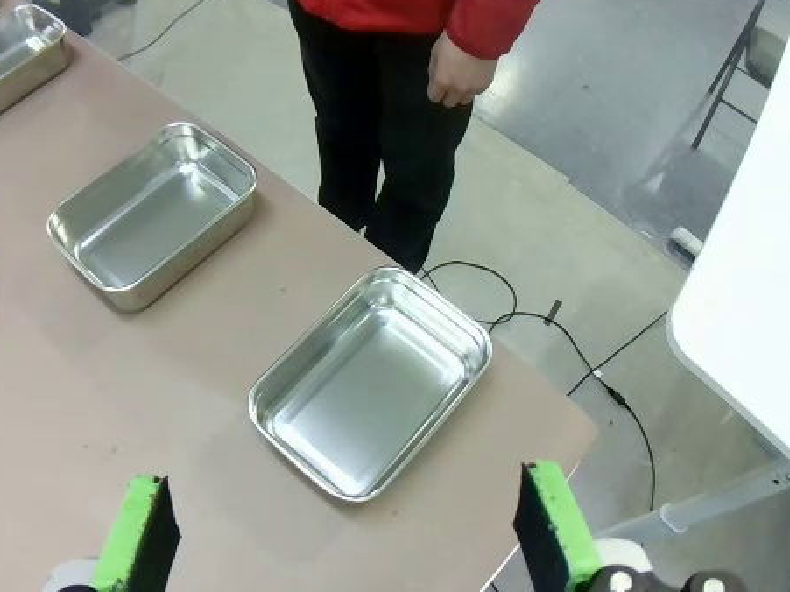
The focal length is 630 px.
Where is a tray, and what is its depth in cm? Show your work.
Position in the image: (365, 389)
Edge pixels: (295, 463), (443, 300)
Size in the image = √((443 - 295)² + (463 - 300)²) = 220 px
Real size ≈ 18.5 cm
Depth = focal length × real size / size in the image = 630 × 18.5 / 220 = 53.0 cm
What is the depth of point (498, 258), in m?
1.680
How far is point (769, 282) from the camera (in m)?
0.609
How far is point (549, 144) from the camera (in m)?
1.900
